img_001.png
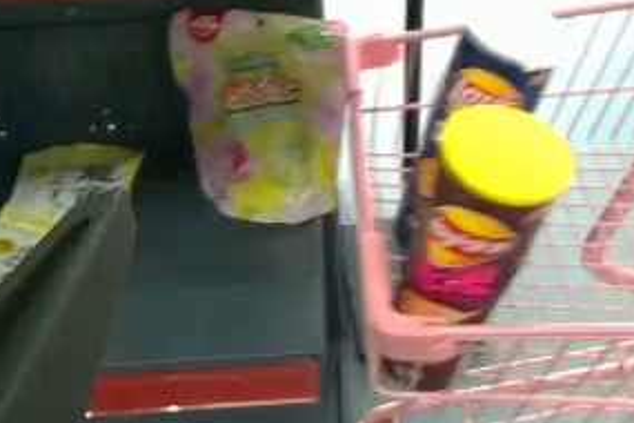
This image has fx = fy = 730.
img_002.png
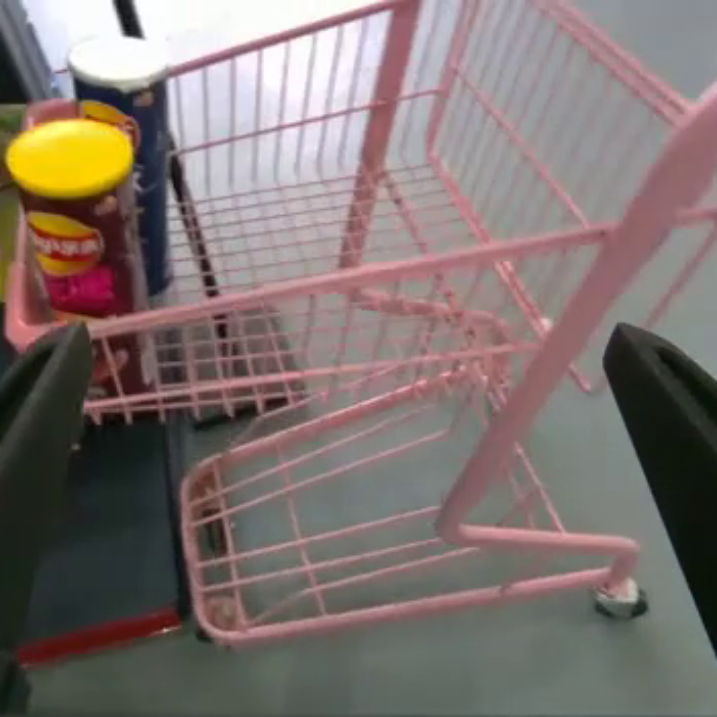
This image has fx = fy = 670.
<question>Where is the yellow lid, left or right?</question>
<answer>left</answer>
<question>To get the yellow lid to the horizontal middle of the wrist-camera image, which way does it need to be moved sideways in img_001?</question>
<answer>left</answer>
